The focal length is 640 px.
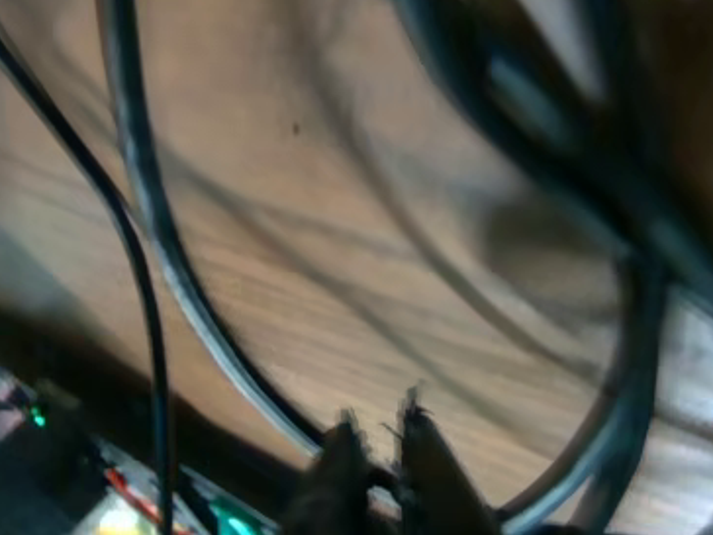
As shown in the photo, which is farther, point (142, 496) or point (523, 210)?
point (142, 496)

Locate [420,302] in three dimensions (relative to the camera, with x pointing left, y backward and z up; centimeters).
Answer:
(-1.2, -12.2, -0.7)

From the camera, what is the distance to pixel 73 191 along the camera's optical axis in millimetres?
198

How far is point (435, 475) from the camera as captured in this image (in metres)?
0.071

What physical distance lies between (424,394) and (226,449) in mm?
155

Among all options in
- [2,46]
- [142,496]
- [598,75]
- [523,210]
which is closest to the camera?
[598,75]

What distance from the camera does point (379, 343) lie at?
0.143 meters

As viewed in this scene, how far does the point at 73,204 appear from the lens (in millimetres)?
206

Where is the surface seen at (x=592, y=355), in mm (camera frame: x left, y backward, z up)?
(-38, -102, -14)

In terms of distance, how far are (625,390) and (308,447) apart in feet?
0.417

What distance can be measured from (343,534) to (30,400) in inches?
13.32

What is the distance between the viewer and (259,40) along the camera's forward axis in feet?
0.337

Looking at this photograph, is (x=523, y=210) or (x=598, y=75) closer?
(x=598, y=75)

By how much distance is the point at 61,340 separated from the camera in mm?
357

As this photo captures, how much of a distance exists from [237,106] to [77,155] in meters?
0.079

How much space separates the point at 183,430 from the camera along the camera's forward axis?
0.957 ft

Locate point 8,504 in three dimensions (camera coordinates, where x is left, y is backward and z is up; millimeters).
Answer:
(168, -310, -114)

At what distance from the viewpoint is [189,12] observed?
10.9cm

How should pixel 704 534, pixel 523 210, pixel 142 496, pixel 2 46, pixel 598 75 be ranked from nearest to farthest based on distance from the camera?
1. pixel 598 75
2. pixel 523 210
3. pixel 704 534
4. pixel 2 46
5. pixel 142 496

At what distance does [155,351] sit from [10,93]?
111 millimetres

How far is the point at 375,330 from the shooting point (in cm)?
14.0

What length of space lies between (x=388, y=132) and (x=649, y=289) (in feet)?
0.144

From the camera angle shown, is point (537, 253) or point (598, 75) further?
point (537, 253)
